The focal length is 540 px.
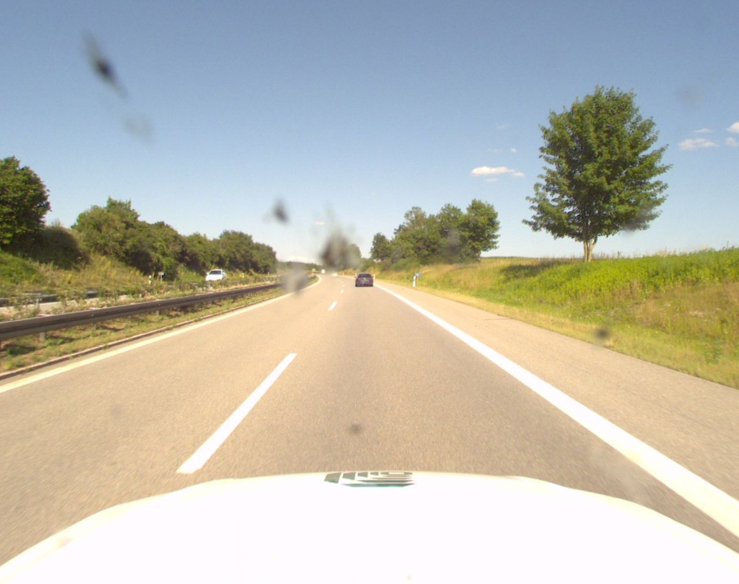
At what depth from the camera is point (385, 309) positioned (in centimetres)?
2239

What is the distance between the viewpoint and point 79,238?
51.7 meters

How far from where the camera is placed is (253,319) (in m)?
18.6

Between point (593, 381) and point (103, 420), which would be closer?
point (103, 420)

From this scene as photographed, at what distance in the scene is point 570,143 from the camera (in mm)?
30351

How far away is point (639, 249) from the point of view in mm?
26473

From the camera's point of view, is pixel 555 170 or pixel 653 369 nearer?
pixel 653 369

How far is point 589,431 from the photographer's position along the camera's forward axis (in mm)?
5142

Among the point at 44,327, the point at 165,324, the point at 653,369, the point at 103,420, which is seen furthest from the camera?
the point at 165,324

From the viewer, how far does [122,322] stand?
1450cm

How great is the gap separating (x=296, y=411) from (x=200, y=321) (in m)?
12.7

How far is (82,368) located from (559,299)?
68.4ft

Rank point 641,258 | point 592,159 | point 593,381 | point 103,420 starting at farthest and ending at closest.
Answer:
point 592,159
point 641,258
point 593,381
point 103,420

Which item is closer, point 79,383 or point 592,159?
point 79,383

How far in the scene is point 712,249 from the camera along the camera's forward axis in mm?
21268

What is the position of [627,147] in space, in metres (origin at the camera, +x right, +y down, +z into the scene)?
(12.98, -7.19, 27.04)

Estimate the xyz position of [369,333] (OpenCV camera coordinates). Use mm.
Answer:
(-12, 1021, 13737)

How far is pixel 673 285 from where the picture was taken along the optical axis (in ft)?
59.6

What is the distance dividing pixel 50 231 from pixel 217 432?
49.4m

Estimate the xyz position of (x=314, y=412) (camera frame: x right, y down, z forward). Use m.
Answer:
(-0.61, 1.31, 6.02)

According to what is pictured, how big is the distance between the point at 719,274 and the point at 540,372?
1251 cm

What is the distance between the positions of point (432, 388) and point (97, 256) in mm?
53488

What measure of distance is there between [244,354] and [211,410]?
4.32m
